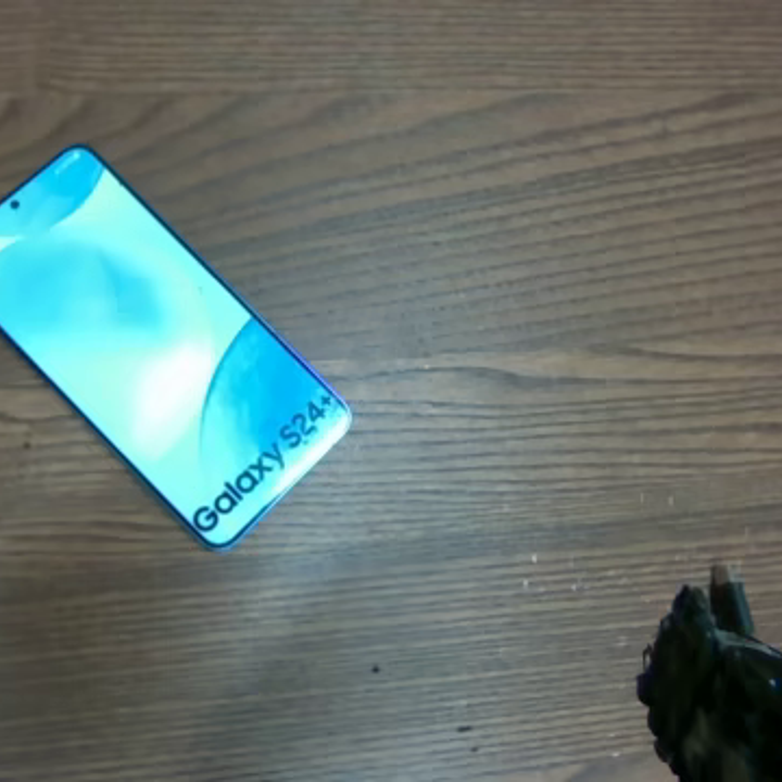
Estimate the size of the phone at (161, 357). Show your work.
Actual size: about 15.6 cm
Opposite edges: (4, 200), (291, 487)
Size in the image = sqrt((291 - 4)^2 + (487 - 200)^2) = 406 px
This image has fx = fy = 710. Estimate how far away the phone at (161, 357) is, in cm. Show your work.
Distance from the camera = focal length * actual size / size in the image = 710 * 15.6 / 406 = 27.3 cm
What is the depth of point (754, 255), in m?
0.32
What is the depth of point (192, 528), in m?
0.26
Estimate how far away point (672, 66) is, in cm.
32.8
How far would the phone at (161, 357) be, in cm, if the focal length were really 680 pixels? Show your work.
Distance from the camera = focal length * actual size / size in the image = 680 * 15.6 / 406 = 26.1 cm
